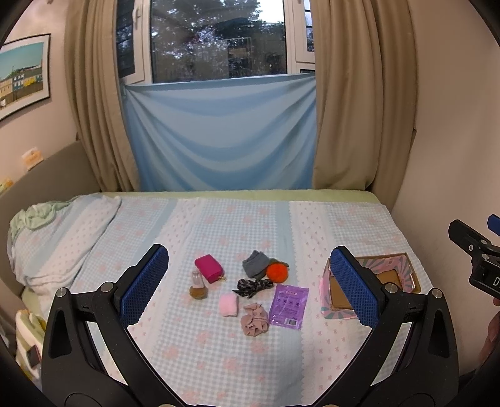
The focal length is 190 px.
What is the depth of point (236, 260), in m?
0.666
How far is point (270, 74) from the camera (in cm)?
90.8
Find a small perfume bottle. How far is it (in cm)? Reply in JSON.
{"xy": [197, 285], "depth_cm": 56.0}
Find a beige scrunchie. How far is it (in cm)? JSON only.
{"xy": [254, 320], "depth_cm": 45.0}
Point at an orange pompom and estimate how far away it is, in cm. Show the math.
Position in the image: (277, 271)
Opposite edges: (265, 273), (288, 273)
Span in pixels = 288 - 265 = 23 px
Actual span ≈ 7.3 cm
Distance from the camera = focal length · actual span / span in pixels = 190 · 7.3 / 23 = 60.3 cm
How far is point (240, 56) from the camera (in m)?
0.864
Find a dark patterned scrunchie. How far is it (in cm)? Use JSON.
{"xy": [253, 285], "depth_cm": 54.9}
